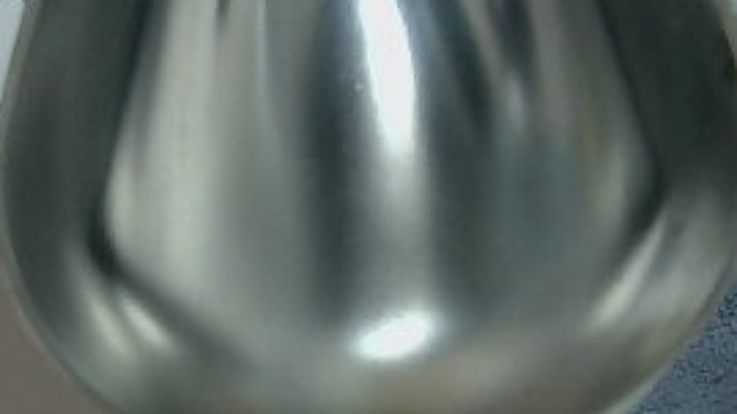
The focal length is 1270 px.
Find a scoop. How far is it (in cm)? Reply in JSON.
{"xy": [376, 185], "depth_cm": 12.0}
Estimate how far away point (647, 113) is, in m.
0.128
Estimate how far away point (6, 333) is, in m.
0.362
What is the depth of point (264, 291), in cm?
12.0
